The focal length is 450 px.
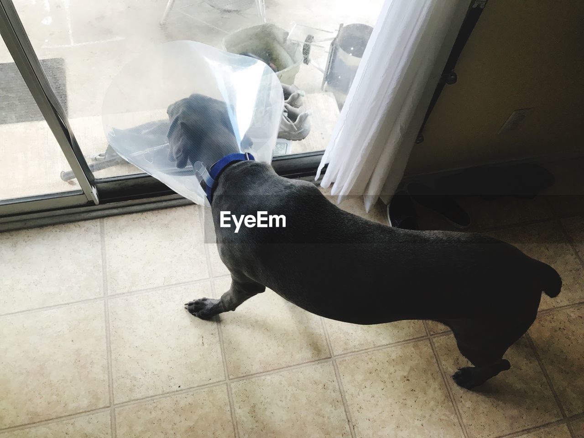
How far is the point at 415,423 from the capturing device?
1.39 meters

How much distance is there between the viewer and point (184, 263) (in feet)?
5.25

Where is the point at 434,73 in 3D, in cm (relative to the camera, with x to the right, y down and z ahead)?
(40, -41, 126)

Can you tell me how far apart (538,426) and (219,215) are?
1.20 meters

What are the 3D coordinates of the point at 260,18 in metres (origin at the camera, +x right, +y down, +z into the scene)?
(-0.11, -0.73, 1.63)

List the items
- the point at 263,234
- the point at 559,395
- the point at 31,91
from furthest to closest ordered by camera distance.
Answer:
the point at 559,395, the point at 31,91, the point at 263,234

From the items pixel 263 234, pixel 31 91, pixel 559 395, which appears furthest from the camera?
pixel 559 395

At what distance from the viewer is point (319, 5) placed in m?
1.65

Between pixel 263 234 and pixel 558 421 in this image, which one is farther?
pixel 558 421

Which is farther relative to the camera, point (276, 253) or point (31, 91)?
point (31, 91)

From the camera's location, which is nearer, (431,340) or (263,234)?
(263,234)

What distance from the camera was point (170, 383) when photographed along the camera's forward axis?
1.39 metres

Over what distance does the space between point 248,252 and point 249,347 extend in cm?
59

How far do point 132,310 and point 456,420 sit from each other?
1.10 m

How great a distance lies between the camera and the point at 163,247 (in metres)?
1.63

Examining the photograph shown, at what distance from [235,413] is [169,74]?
99 centimetres

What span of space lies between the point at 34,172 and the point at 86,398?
80 cm

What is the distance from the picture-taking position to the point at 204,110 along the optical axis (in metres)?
1.09

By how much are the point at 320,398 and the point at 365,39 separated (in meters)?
1.21

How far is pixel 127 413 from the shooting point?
134cm

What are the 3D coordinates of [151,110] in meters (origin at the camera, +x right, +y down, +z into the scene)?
(-0.37, -0.29, 1.18)

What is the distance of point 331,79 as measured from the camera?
1.75m

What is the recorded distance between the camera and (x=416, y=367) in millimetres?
1473
